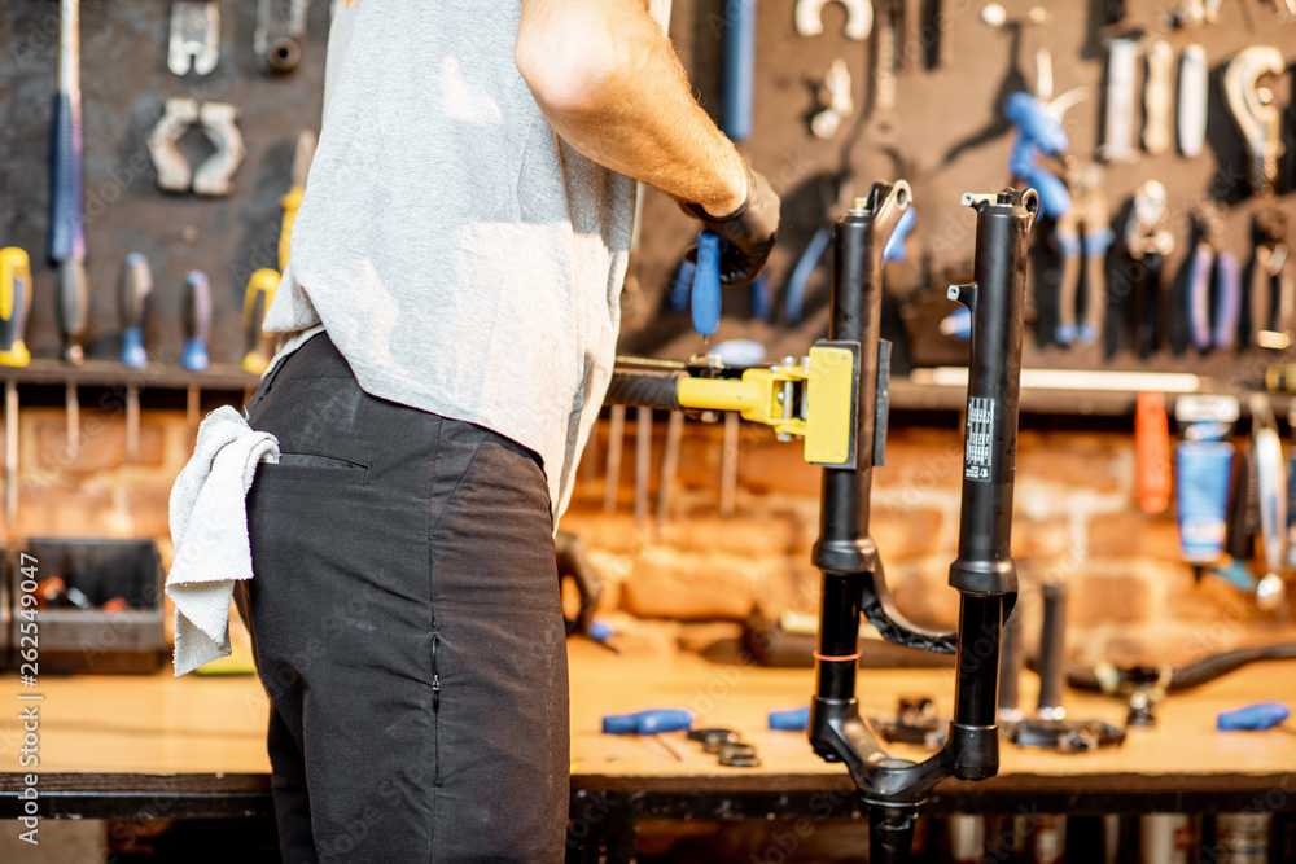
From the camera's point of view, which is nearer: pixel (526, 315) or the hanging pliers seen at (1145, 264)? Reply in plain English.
Pretty sure it's pixel (526, 315).
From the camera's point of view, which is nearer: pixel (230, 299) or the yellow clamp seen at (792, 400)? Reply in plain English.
Pretty sure it's the yellow clamp seen at (792, 400).
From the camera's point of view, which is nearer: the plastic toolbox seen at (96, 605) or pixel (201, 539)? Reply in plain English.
Pretty sure it's pixel (201, 539).
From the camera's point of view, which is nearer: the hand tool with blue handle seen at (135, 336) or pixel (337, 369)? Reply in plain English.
Pretty sure it's pixel (337, 369).
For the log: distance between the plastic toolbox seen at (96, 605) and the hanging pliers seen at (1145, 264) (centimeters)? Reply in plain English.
Best guess: 139cm.
